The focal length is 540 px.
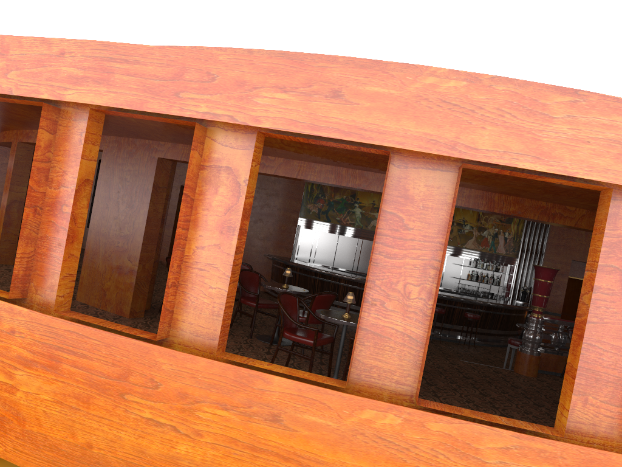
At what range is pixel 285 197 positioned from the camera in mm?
15028

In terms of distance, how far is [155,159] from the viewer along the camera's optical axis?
674 cm

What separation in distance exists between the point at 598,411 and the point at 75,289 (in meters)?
7.07

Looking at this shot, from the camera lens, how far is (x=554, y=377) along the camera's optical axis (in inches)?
323

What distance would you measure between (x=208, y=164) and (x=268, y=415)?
1.66 m

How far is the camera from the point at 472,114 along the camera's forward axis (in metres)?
3.07

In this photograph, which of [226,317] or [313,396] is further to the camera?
[226,317]

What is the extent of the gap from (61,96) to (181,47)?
338 centimetres

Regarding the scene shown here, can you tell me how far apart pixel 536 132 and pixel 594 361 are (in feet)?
4.60

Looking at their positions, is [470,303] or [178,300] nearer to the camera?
[178,300]

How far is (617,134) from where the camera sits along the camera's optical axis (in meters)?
2.98

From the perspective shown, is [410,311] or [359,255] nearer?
[410,311]

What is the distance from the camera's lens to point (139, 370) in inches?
136

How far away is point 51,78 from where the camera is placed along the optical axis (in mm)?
3779

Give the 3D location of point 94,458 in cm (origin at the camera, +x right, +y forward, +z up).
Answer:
(-142, 354, -143)

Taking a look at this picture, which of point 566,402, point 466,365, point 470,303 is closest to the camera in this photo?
point 566,402

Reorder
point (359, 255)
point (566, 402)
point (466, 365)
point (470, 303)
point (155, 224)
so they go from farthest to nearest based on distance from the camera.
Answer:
point (359, 255), point (470, 303), point (466, 365), point (155, 224), point (566, 402)

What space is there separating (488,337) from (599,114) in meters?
10.7

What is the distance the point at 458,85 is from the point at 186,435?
2670 millimetres

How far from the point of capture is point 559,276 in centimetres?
1486

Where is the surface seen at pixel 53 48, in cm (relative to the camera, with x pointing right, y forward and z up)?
(-181, 379, 135)

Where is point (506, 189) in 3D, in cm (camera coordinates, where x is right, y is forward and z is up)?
(190, 524, 50)

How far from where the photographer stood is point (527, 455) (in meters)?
3.02
